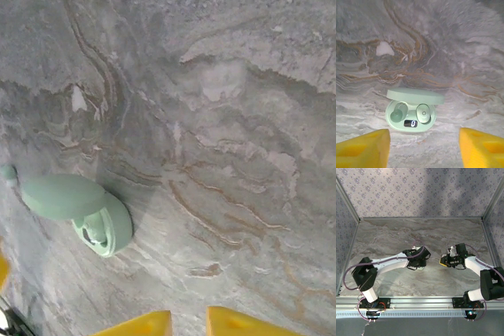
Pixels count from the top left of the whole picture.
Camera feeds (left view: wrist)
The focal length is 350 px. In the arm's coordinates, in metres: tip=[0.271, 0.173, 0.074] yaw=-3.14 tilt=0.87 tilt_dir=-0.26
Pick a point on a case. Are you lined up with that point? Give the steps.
Case: at (103, 225)
Where the gripper would land if it went straight down: (306, 259)
Error right in the picture ≈ -0.124 m
Error up in the picture ≈ -0.011 m, after correcting for the viewing angle (in raw pixels, the point is above the landing spot)
Picture right, in the arm's axes = (cos(yaw), sin(yaw)) = (cos(-3.14), sin(-3.14)) = (-1.000, -0.002)
Picture up, in the arm's axes = (-sin(yaw), cos(yaw)) = (0.002, -1.000)
Move = error right × picture right + error up × picture up = -0.124 × (-1.000, -0.002) + (-0.011) × (0.002, -1.000) = (0.124, 0.011) m
New position = tip + move = (0.271, 0.173) + (0.124, 0.011) = (0.395, 0.184) m
Distance to move = √(0.124² + 0.011²) = 0.124 m
Lined up (within 0.02 m)? 0.124 ≥ 0.02, so no
